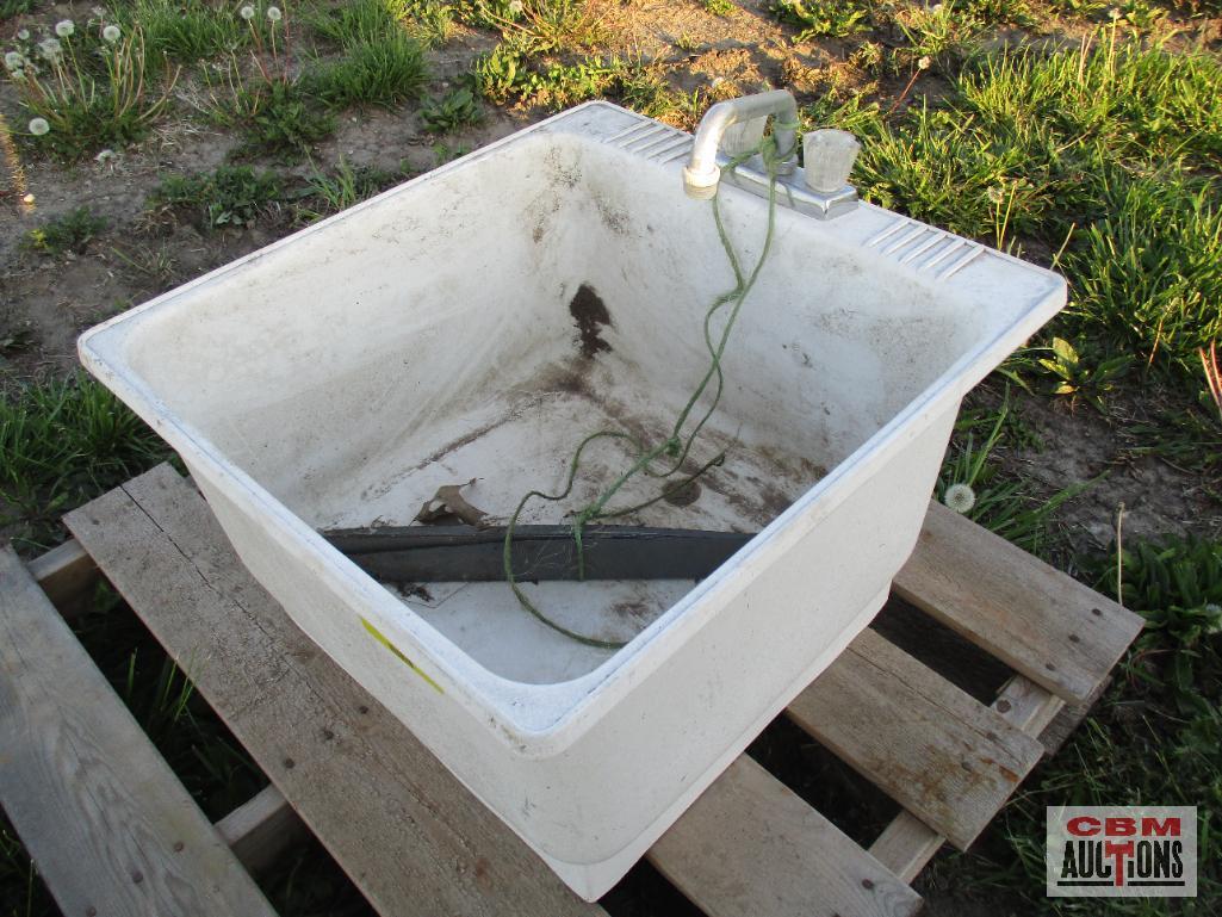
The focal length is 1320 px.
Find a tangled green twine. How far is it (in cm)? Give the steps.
Position in the image: (675, 440)
Opposite edges: (543, 620), (792, 150)
Span in pixels = √((792 − 543)² + (620 − 150)²) = 532 px
Physical span ≈ 49.6 cm
Distance from the camera = focal length × physical span ÷ span in pixels = 1320 × 49.6 ÷ 532 = 123.1 cm
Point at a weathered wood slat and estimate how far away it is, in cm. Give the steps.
Position in the image: (917, 737)
Opposite edges: (819, 676), (1008, 797)
Span in pixels = √((1008 − 819)² + (797 − 676)²) = 224 px
Physical span ≈ 18.3 cm
Distance from the camera = focal length × physical span ÷ span in pixels = 1320 × 18.3 ÷ 224 = 107.8 cm
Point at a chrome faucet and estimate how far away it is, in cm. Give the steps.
Position in the image: (752, 175)
Opposite edges: (695, 136), (856, 189)
Span in pixels = √((856 − 695)² + (189 − 136)²) = 169 px
Physical span ≈ 14.0 cm
Distance from the camera = focal length × physical span ÷ span in pixels = 1320 × 14.0 ÷ 169 = 109.3 cm
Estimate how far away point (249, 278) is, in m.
1.10
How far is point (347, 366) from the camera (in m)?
1.21
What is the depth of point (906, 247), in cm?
107.9
